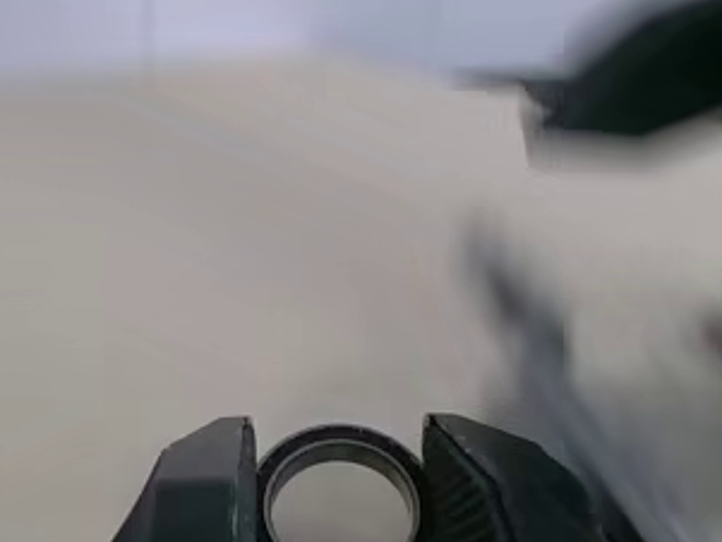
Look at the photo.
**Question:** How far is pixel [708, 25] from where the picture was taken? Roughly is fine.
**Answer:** approximately 18 cm

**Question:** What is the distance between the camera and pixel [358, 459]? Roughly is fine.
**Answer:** approximately 11 cm

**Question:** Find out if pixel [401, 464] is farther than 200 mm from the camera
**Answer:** no

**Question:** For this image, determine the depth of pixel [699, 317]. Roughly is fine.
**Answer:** approximately 36 cm

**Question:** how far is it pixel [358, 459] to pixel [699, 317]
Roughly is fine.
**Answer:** approximately 28 cm

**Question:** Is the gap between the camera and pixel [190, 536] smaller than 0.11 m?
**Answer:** yes

